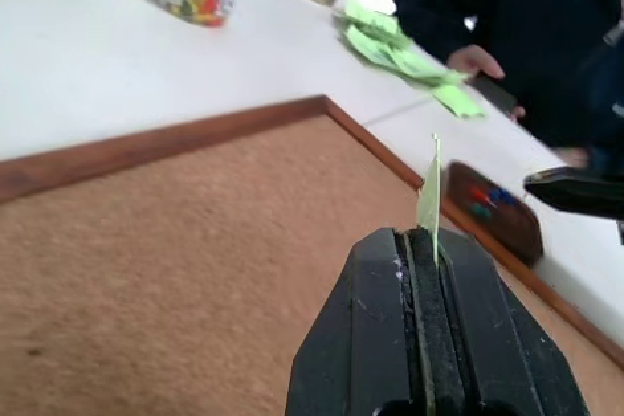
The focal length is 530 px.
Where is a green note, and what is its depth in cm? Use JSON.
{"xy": [451, 97], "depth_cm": 63.1}
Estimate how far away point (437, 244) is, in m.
0.08
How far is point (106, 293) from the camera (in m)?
0.18
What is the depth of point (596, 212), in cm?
35.3
